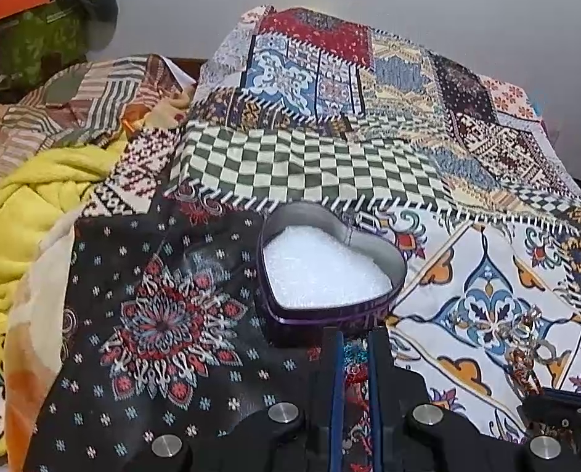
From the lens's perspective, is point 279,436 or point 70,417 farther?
point 70,417

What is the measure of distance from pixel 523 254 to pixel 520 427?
16.6 cm

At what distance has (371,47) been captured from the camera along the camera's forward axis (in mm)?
732

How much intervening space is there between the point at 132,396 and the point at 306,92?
0.55 meters

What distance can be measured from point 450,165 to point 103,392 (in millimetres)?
392

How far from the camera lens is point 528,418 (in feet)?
0.60

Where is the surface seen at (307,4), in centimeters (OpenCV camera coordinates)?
(2.8, -91.2, 129.7)

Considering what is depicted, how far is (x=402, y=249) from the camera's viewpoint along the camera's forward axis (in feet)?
0.93

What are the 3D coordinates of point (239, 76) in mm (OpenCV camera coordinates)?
(-89, -253, 568)

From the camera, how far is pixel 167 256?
25.0 centimetres

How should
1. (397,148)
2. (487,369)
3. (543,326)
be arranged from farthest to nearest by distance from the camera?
1. (397,148)
2. (543,326)
3. (487,369)

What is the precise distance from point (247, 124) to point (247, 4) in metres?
1.11

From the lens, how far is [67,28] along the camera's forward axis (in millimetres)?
1173

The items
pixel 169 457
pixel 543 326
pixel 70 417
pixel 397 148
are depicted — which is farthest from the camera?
pixel 397 148

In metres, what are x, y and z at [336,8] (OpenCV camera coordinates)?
(0.146, -0.897, 1.300)

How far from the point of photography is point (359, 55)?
2.319 ft

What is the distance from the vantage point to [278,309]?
202 mm

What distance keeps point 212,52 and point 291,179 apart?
1396mm

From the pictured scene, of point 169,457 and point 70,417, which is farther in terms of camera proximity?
point 70,417

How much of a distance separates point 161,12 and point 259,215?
1.48 meters

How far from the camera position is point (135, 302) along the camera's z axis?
23.1 cm

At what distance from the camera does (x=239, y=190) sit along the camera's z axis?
0.32m

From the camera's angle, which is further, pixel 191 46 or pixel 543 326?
pixel 191 46
